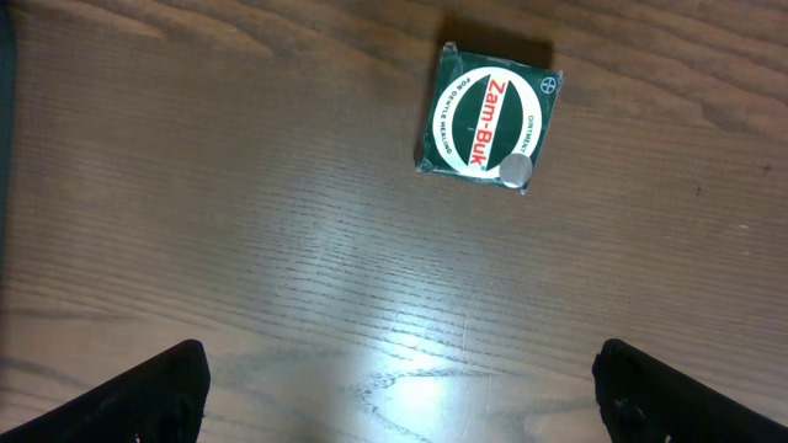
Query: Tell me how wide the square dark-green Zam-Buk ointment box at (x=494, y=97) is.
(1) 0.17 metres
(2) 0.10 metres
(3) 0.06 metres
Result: 3
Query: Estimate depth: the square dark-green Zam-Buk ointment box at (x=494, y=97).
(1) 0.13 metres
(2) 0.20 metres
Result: 2
